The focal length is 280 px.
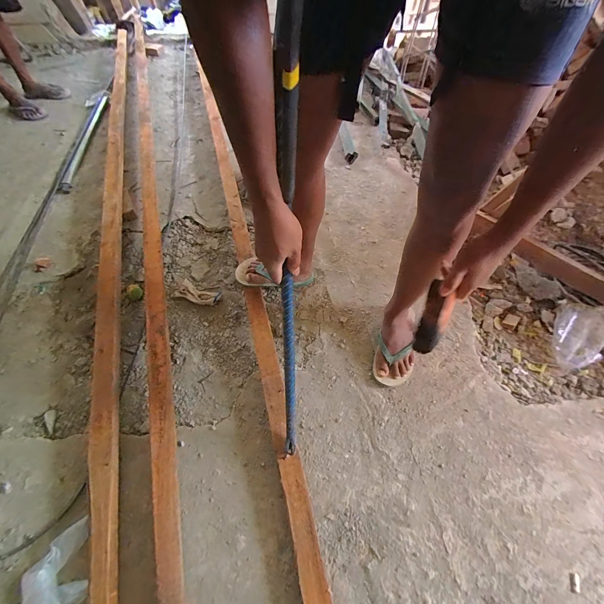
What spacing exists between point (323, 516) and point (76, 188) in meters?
1.552

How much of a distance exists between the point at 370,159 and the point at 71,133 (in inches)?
61.37

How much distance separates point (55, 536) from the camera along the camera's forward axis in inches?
24.89

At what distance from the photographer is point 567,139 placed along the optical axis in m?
0.355

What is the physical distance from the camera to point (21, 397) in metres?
0.816

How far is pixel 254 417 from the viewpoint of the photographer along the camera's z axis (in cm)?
78.1

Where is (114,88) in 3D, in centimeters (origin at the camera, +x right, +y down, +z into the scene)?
(-104.1, -118.3, 158.6)

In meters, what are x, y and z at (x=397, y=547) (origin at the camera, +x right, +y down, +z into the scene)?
(0.211, 0.545, 0.624)

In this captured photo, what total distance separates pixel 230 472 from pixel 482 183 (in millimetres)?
810

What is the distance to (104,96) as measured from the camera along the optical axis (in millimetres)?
1624

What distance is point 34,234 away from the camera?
1.099 metres

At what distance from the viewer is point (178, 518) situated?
0.646 m

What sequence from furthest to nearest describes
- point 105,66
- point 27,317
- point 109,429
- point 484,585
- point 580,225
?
1. point 105,66
2. point 580,225
3. point 27,317
4. point 109,429
5. point 484,585

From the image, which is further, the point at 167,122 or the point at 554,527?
the point at 167,122

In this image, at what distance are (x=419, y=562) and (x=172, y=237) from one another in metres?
1.263

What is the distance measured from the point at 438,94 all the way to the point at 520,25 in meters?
0.102

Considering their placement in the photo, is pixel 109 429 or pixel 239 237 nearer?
pixel 109 429

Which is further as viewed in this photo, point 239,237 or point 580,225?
point 580,225

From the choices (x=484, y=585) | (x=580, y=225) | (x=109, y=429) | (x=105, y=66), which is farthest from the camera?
(x=105, y=66)

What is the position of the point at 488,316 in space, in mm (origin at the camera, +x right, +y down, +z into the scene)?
(624, 51, 953)

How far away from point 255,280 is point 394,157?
101.5cm

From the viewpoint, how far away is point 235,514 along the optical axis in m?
0.661

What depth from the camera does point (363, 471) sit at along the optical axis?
704 millimetres
